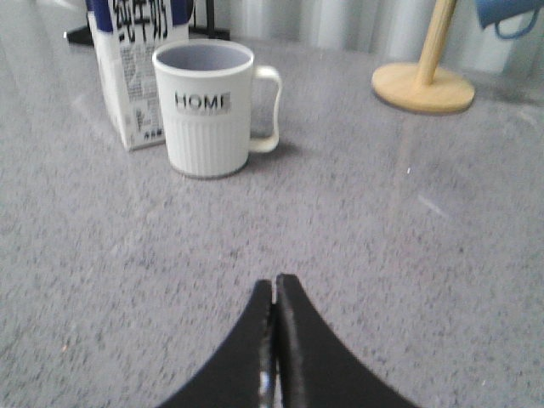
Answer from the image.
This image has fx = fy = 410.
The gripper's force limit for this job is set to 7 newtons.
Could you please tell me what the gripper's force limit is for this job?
7 newtons
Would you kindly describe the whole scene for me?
A white mug with the word HOME on it stands on a grey speckled surface, with a white and dark blue carton just behind it. To the right is a wooden stand with a round base, and part of a blue cup shows at the top corner. Dark gripper fingers reach in from the bottom edge.
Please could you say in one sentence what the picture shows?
The picture shows a gripper's view of a speckled grey surface holding a white mug, a white and blue carton and a round-based wooden stand with a blue cup beside it.
The spot at (495, 77) or the spot at (450, 226), farther from camera?
spot at (495, 77)
Are the camera and the milk at (137, 71) more than 21 cm apart?
yes
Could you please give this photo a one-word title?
Countertop
Can you tell how far the spot at (251, 305) is from the camera, in cm? Roughly is fine. Leave out the unit.
10
Which one is less deep in the scene, the spot at (235, 314) or the cup at (208, 111)?
spot at (235, 314)
